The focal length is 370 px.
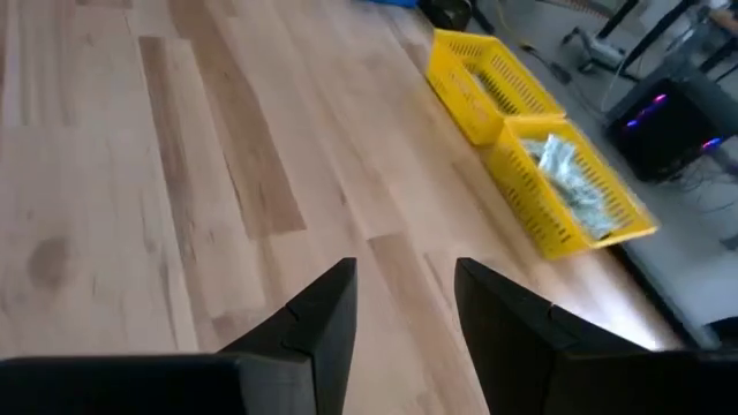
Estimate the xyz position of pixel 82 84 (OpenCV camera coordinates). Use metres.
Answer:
(-0.231, -0.097, 0.288)

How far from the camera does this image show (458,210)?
0.364 meters

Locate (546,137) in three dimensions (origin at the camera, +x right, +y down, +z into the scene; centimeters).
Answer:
(19.3, -8.3, 43.0)

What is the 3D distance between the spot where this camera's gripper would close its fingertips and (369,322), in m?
0.166

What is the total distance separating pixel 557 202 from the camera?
337 mm

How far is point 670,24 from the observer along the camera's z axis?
279.0 centimetres

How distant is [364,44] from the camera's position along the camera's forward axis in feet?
1.577

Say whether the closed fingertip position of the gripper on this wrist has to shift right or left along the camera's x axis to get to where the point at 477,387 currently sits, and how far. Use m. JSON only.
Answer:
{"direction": "right", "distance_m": 0.060}

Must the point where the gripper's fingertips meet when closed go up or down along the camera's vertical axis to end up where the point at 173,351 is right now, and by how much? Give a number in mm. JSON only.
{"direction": "down", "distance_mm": 61}

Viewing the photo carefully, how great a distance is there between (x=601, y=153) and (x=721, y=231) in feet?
2.842

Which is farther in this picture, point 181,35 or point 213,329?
point 181,35

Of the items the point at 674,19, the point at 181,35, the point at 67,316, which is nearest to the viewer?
the point at 67,316

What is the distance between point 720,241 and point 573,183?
2.655 meters

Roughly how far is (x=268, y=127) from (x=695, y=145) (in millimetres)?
2614

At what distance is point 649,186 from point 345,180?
2672 millimetres

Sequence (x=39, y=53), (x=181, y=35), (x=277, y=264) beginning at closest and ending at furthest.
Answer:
(x=277, y=264) → (x=39, y=53) → (x=181, y=35)

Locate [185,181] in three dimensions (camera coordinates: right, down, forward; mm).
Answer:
(-142, -20, 273)

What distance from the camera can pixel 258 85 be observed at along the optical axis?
36.2cm

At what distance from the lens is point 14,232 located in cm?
21.3

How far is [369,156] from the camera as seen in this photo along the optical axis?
1.186ft

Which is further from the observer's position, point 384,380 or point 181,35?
point 181,35

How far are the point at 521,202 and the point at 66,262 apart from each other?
14.48 inches

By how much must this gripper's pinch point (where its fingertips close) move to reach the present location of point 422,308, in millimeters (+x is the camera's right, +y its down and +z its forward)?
(23, 57, 176)

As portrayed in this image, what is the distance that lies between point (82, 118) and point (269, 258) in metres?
0.174

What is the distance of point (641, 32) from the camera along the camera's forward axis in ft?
10.500

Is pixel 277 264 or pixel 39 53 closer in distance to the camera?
pixel 277 264

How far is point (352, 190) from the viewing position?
328 mm
